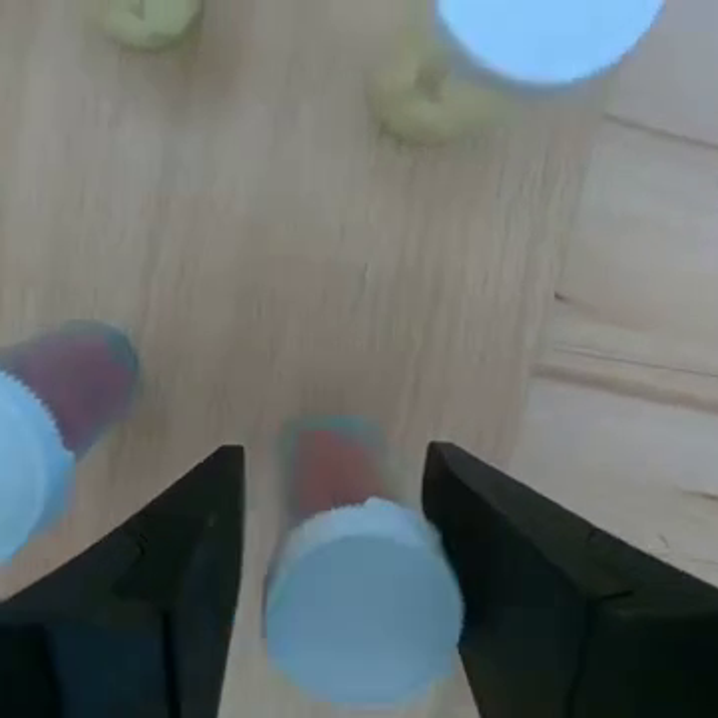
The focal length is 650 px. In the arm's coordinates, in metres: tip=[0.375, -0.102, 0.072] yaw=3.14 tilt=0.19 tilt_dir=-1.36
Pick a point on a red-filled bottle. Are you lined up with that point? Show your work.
Red-filled bottle: pixel (358, 587)
Spot straight below the gripper: (335, 471)
Gap right in the picture: about 0.001 m
Gap up in the picture: about -0.004 m
Picture right, in the arm's axes = (cos(yaw), sin(yaw)) = (cos(3.14), sin(3.14)) = (-1.000, 0.002)
Picture up, in the arm's axes = (-sin(yaw), cos(yaw)) = (-0.002, -1.000)
Move = gap right * picture right + gap up * picture up = 0.001 * (-1.000, 0.002) + (-0.004) * (-0.002, -1.000) = (-0.001, 0.004) m
Target = tip + move = (0.375, -0.102) + (-0.001, 0.004) = (0.374, -0.098) m
Distance to move = sqrt((-0.001)^2 + 0.004^2) = 0.004 m
Lined up (within 0.02 m)? 0.004 < 0.02, so yes
